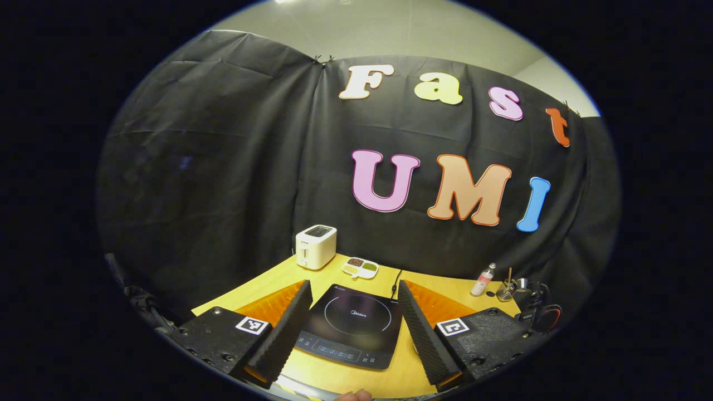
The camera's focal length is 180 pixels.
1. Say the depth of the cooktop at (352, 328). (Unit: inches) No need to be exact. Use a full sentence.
The cooktop at (352, 328) sits 15 in from the camera.
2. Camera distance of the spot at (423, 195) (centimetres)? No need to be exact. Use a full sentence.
The spot at (423, 195) appears at a camera distance of 71 cm.
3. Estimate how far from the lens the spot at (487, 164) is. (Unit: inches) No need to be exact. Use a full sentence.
Relative to the camera, the spot at (487, 164) sits at a depth of 23 in.
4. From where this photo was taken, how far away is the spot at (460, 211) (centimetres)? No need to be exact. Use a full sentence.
The spot at (460, 211) lies at roughly 66 cm from the camera.
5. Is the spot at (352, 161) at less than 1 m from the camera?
yep
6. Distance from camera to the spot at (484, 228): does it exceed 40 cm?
yep
